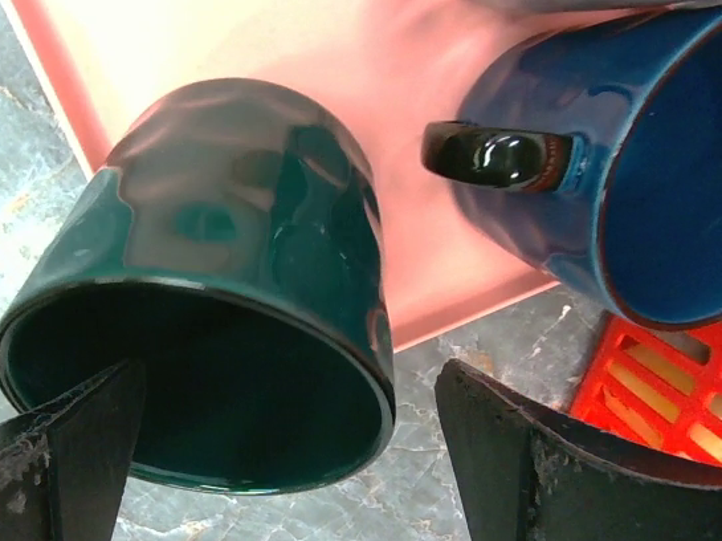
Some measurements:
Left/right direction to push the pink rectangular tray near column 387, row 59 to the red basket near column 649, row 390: right.
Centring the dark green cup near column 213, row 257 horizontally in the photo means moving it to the right.
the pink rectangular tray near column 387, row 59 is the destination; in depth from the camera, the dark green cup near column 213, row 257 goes farther
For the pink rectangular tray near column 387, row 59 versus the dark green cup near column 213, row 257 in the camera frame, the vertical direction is up.
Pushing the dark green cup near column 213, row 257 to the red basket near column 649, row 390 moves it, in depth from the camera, farther
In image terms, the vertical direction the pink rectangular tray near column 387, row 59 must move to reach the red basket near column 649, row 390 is down.
